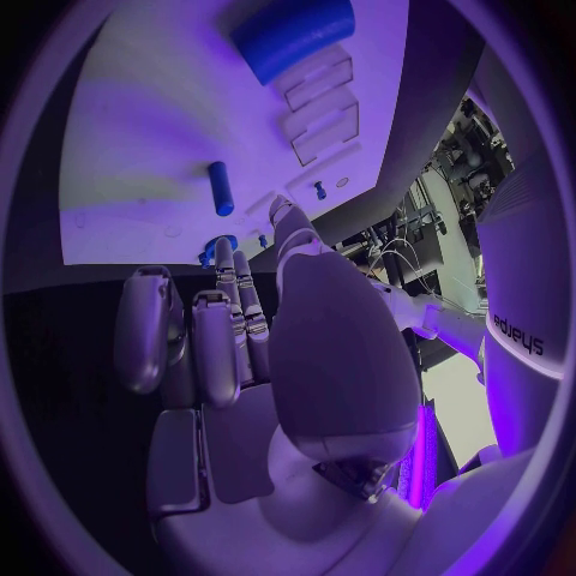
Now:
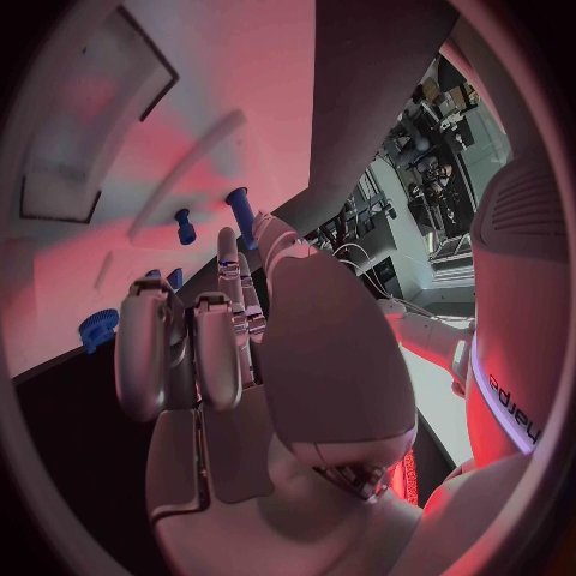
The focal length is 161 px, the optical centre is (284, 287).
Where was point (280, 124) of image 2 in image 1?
[370, 150]
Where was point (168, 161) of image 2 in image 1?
[326, 156]
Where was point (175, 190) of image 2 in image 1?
[321, 170]
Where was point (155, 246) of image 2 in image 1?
[292, 198]
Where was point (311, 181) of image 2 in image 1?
[378, 180]
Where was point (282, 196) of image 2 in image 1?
[359, 190]
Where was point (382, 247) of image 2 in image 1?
[429, 260]
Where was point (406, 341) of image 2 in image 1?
[441, 333]
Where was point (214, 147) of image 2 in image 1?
[343, 156]
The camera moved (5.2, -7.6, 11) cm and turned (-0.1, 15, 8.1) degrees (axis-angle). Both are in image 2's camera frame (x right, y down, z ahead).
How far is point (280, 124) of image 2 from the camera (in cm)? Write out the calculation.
Same point in image 1: (370, 150)
Lens distortion: too large to triangulate
Estimated depth ~ 9.3 cm
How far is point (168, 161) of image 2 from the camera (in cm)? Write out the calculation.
Same point in image 1: (326, 156)
Lens distortion: too large to triangulate
Estimated depth ~ 6.6 cm
